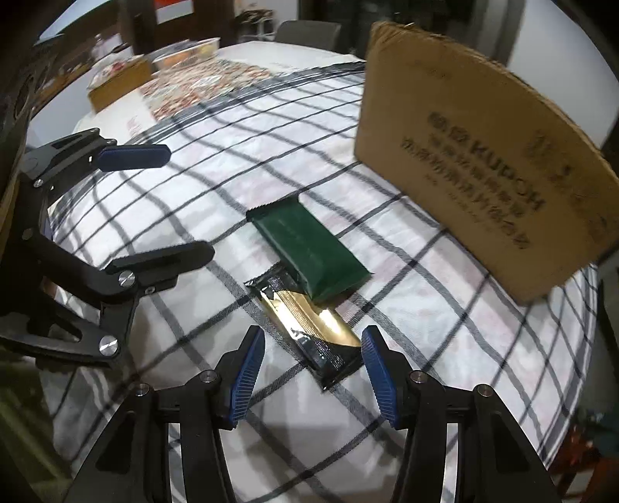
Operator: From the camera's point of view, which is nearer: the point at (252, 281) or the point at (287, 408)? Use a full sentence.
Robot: Between the point at (287, 408) and the point at (252, 281), the nearer to the camera turns out to be the point at (287, 408).
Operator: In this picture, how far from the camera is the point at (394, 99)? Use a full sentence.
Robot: The camera sees the point at (394, 99) at a depth of 14.4 cm.
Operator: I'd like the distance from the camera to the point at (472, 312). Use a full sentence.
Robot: Seen from the camera, the point at (472, 312) lies at a depth of 15.9 cm.
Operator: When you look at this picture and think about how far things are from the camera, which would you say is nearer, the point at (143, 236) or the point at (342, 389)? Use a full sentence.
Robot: Looking at the point at (143, 236) and the point at (342, 389), what sits nearer the lens is the point at (342, 389).
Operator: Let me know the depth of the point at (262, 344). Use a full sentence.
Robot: Seen from the camera, the point at (262, 344) lies at a depth of 11.4 cm.
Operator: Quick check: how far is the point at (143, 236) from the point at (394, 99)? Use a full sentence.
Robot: The point at (143, 236) and the point at (394, 99) sit about 25.0 cm from each other.
